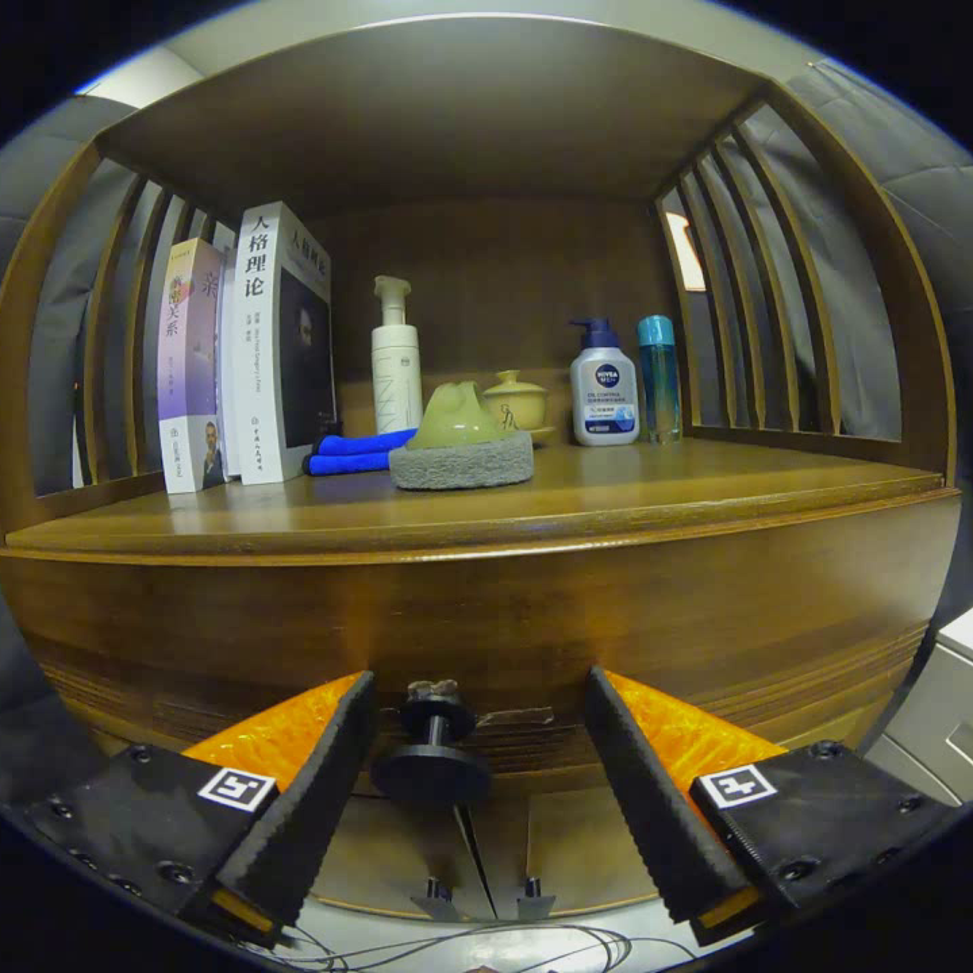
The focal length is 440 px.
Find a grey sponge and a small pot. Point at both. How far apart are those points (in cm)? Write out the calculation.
Grey sponge: at (485, 464), depth ≈ 20.7 cm
Small pot: at (515, 400), depth ≈ 37.9 cm
Gap across the image ≈ 8.7 cm
Depth gap = 37.9 - 20.7 = 17.2 cm
Total distance = √(gap across the image² + depth gap²) = √(8.7² + 17.2²) = 19.3 cm
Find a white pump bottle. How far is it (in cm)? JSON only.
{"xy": [396, 373], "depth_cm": 36.1}
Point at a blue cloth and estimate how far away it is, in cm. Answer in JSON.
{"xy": [372, 443], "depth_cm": 31.5}
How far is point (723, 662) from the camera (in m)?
0.141
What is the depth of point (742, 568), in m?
0.133
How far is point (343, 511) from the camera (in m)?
0.165
